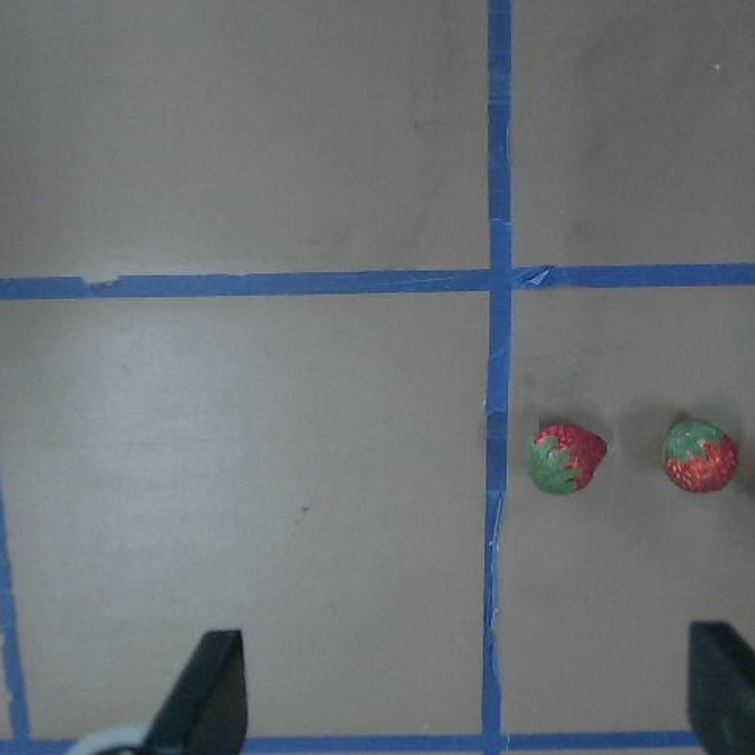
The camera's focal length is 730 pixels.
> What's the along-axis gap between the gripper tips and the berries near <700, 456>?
161mm.
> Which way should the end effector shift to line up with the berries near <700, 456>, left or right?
Right.
